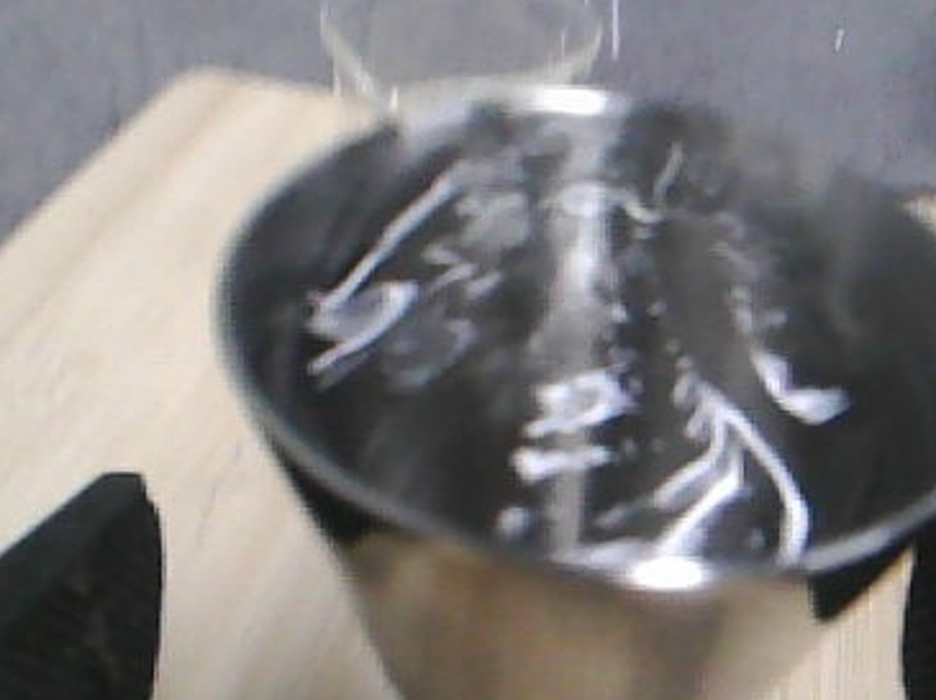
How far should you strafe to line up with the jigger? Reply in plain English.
Close to 6 mm right.
